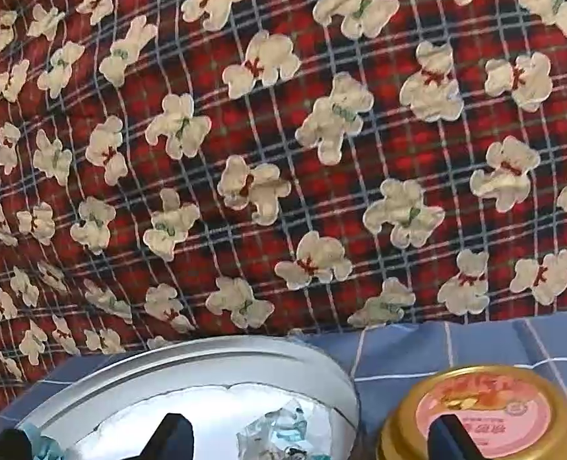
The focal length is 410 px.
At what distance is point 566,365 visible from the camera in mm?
266

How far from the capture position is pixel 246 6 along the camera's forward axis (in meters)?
0.360

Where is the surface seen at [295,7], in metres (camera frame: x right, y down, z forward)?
(0.008, -0.217, 0.350)

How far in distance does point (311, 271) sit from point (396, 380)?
0.145m

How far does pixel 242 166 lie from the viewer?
1.309 feet

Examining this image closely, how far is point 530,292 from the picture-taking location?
376 millimetres

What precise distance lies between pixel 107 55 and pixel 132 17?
52 millimetres

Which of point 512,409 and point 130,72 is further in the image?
point 130,72

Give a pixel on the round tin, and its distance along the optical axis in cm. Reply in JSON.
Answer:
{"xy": [199, 381], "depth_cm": 34.2}

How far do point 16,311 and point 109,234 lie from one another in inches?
12.65

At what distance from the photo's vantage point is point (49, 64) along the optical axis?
1.421 feet

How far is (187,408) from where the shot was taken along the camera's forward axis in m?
0.321

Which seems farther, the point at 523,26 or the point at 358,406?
the point at 523,26

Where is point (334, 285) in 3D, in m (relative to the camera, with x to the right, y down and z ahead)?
(0.053, 0.057, 0.416)

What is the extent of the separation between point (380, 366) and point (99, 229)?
357 mm

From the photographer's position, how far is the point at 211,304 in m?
0.456

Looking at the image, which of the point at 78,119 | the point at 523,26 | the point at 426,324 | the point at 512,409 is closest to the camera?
the point at 512,409

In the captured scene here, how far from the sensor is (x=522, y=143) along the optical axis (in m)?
0.338
